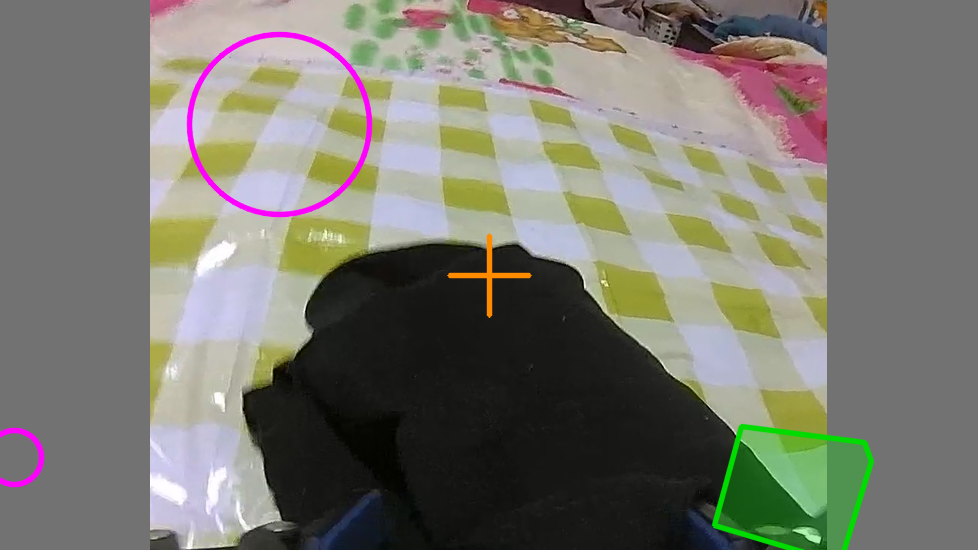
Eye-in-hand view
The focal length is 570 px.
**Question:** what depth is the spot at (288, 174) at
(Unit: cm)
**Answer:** 40.5

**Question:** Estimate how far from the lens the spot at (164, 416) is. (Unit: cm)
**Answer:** 23.8

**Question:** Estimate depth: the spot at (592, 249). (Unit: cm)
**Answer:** 43.2

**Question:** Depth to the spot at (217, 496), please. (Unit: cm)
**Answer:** 21.4

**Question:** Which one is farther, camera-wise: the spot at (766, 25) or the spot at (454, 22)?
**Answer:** spot at (766, 25)

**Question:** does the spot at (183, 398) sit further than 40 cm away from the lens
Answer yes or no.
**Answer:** no

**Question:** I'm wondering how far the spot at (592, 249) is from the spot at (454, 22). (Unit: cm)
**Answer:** 67.9

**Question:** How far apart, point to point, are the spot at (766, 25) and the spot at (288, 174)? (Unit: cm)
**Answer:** 137.7

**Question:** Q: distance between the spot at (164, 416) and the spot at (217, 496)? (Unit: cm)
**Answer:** 5.4

